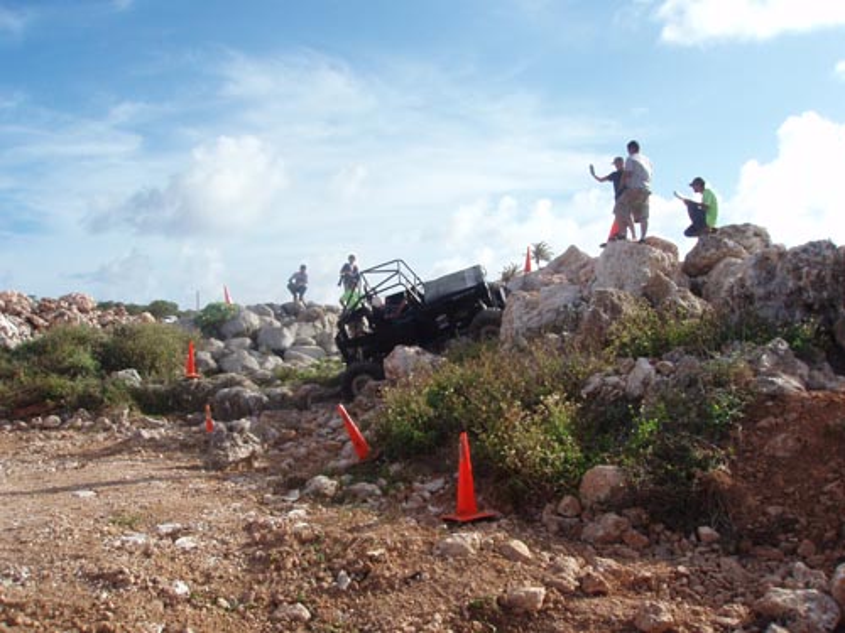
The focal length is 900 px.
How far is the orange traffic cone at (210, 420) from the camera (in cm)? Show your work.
Endpoints: (209, 404), (209, 433)
Actual span ≈ 36.4 cm
Apparent span = 433 - 404 = 29 px
Distance = focal length * actual span / apparent span = 900 * 36.4 / 29 = 1129.7 cm
